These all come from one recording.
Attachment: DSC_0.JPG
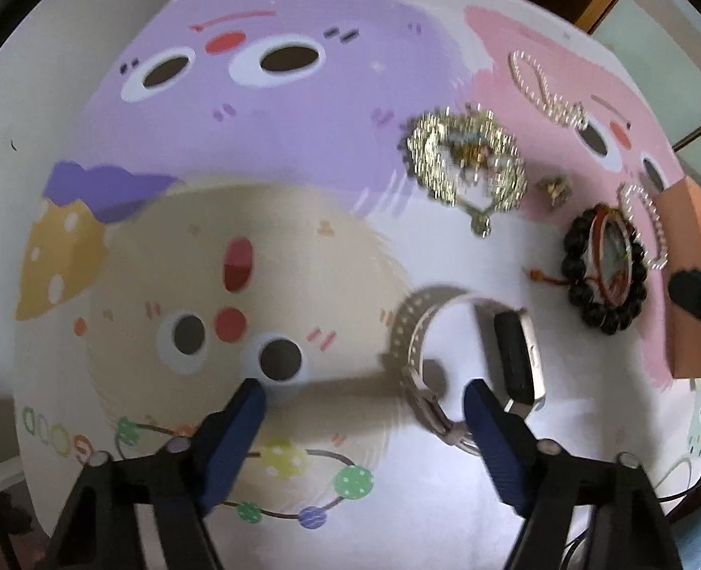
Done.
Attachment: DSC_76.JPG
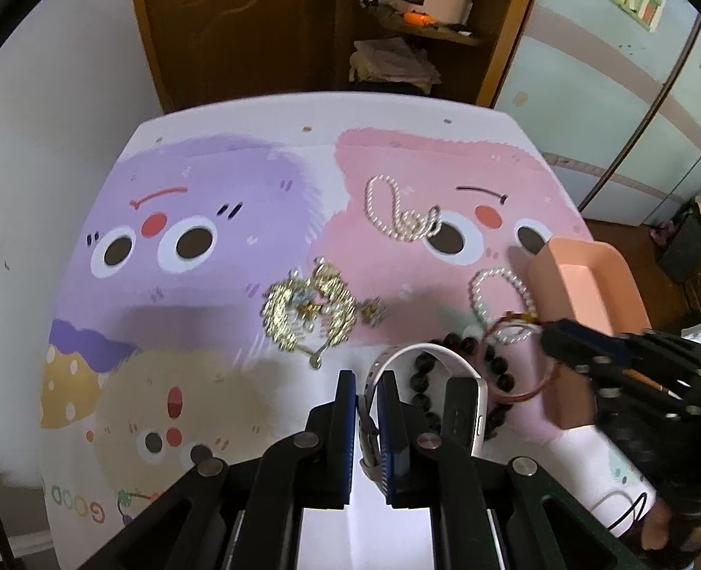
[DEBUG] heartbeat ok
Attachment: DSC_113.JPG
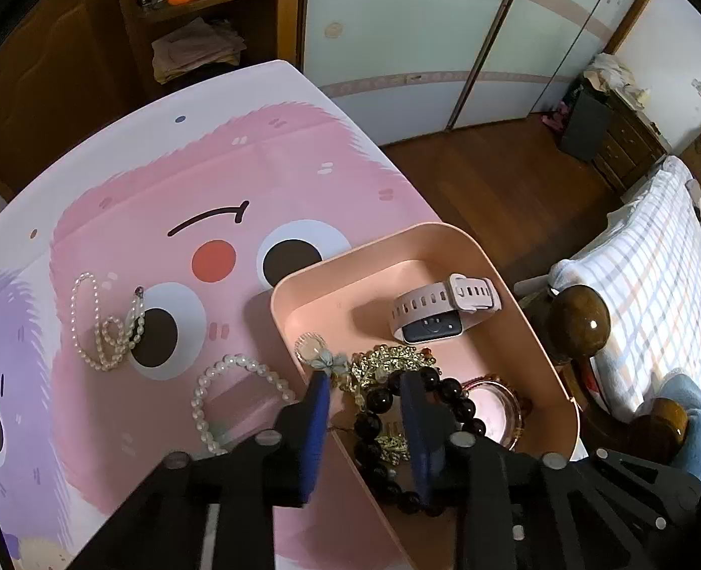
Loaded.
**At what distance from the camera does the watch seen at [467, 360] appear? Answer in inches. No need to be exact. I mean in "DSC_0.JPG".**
Its depth is about 5 inches.

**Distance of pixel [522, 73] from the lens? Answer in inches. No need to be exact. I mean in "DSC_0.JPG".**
It's about 7 inches away.

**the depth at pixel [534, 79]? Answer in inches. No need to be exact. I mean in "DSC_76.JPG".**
Depth: 26 inches.

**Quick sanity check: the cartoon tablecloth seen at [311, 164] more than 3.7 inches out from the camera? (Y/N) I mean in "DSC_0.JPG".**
Y

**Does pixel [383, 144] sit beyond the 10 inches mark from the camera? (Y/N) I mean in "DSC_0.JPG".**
N

